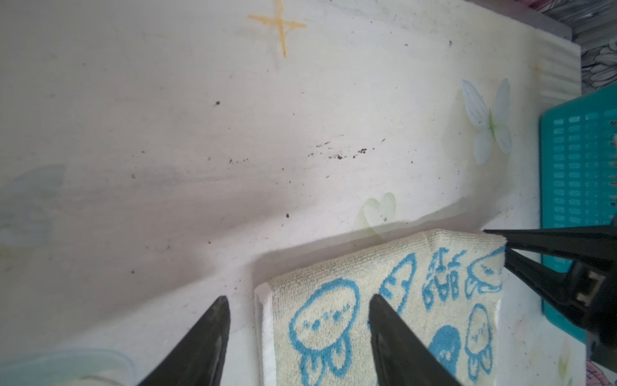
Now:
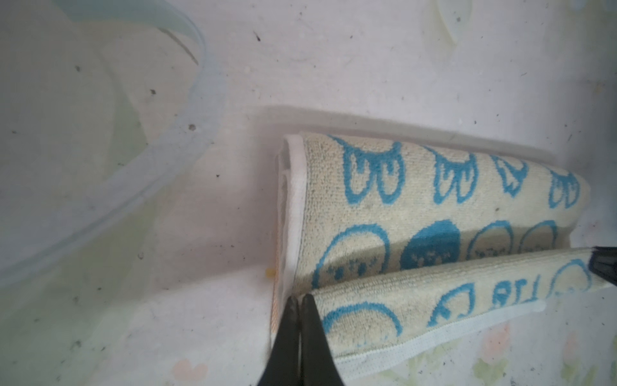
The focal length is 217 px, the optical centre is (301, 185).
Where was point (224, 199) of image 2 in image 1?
out of view
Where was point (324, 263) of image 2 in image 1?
out of view
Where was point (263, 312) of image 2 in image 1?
out of view
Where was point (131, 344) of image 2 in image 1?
out of view
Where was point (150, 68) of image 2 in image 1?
out of view
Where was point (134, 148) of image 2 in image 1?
out of view
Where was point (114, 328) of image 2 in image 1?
out of view
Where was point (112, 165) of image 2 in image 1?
out of view
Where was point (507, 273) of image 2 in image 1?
out of view
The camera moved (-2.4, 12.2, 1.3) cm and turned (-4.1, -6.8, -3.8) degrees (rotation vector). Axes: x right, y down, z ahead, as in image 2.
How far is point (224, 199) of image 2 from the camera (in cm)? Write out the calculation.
Match in image 1: out of view, so can't triangulate
Depth by eye ~ 10.6 cm
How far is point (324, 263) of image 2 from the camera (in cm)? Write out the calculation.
Match in image 1: out of view, so can't triangulate
Depth by eye ~ 10.5 cm
